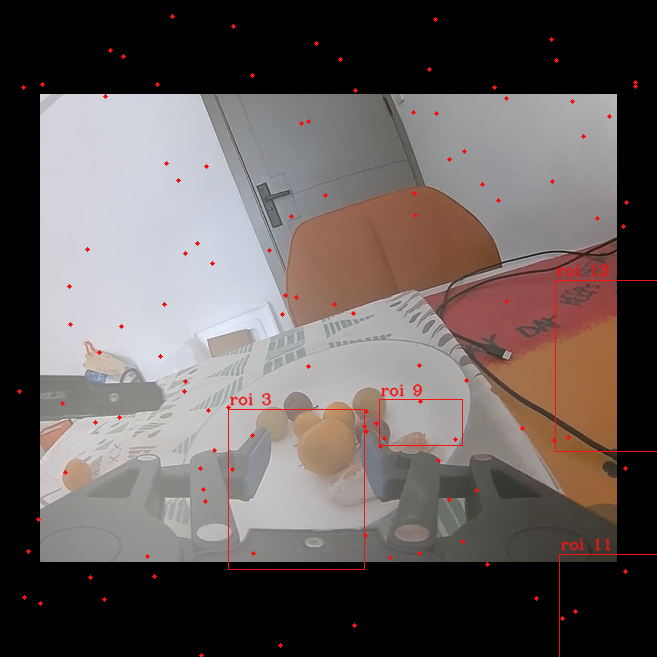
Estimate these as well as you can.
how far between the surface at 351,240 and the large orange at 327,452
The Euclidean distance from the surface at 351,240 to the large orange at 327,452 measures 63.0 cm.
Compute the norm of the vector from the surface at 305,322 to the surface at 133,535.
The Euclidean distance from the surface at 305,322 to the surface at 133,535 measures 65.6 cm.
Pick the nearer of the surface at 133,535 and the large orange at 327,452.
In the comparison between the surface at 133,535 and the large orange at 327,452, the closer to the camera is the surface at 133,535.
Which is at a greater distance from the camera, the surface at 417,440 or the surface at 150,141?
Comparing the surface at 417,440 with the surface at 150,141, the object at greater depth is the surface at 150,141.
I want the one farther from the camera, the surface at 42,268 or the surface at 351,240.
In this photo, of the surface at 42,268 and the surface at 351,240, the more distant one is the surface at 42,268.
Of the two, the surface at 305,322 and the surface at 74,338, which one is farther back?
Looking at the surface at 305,322 and the surface at 74,338, the one further back is the surface at 74,338.
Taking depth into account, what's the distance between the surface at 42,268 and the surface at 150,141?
The direct distance between the surface at 42,268 and the surface at 150,141 works out to 109.5 cm.
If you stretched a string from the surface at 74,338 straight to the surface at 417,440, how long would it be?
The distance from the surface at 74,338 to the surface at 417,440 is 231.5 cm.
